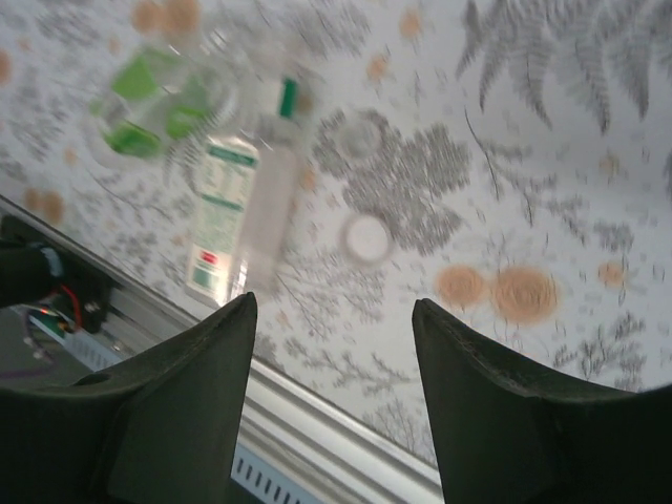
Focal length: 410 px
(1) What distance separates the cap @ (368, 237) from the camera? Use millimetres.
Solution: 313
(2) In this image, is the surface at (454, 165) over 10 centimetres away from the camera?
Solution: Yes.
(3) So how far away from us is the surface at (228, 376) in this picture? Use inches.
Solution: 4.3
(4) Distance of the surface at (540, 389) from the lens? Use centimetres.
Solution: 6.6
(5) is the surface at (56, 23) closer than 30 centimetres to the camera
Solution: No.
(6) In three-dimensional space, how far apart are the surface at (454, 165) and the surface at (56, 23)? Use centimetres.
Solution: 44.6
